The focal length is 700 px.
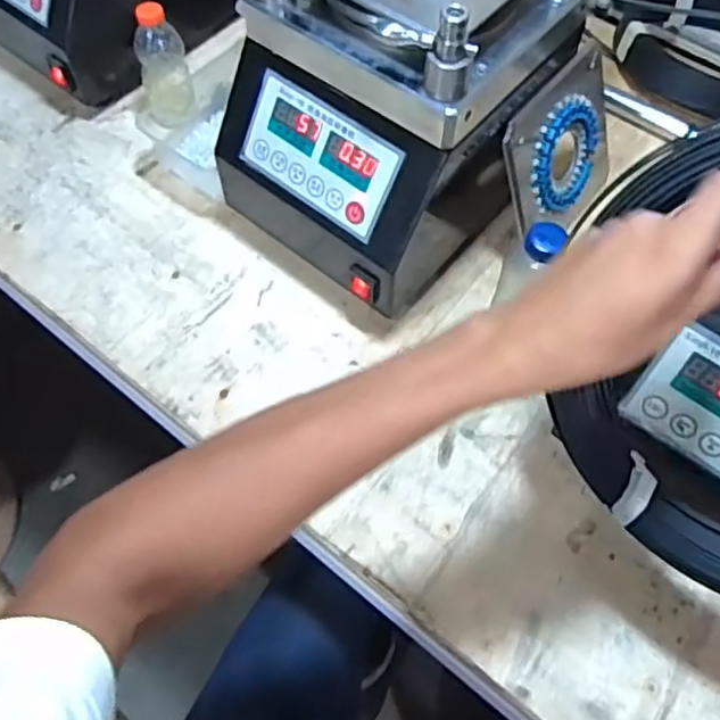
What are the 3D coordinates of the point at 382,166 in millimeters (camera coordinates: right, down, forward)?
(19, -160, 562)

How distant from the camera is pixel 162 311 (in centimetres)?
69.7

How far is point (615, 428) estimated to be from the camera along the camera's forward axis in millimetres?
512

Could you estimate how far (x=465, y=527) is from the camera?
0.597 m

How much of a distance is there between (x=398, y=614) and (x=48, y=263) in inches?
19.16

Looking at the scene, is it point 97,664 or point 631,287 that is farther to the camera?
point 631,287

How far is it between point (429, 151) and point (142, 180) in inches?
15.20

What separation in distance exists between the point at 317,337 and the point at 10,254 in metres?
0.340

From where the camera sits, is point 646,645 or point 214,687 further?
point 214,687

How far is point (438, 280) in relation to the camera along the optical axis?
0.709 meters

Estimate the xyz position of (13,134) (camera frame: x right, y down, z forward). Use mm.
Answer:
(-406, -265, 810)

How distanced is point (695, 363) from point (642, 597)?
0.205m

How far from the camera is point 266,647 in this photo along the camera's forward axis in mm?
670

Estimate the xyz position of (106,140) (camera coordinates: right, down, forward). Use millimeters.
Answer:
(-297, -259, 807)

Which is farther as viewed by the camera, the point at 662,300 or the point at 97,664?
the point at 662,300

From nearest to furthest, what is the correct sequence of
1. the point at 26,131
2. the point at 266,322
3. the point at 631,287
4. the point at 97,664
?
the point at 97,664, the point at 631,287, the point at 266,322, the point at 26,131

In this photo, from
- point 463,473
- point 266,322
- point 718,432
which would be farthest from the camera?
point 266,322

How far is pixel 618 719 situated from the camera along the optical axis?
0.534 meters

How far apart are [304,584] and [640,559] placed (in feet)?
1.112

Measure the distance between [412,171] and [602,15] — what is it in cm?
55.3

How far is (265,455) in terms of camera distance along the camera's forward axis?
1.176 ft

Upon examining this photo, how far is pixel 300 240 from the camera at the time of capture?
67.6cm

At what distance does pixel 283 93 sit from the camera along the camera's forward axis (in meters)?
0.589
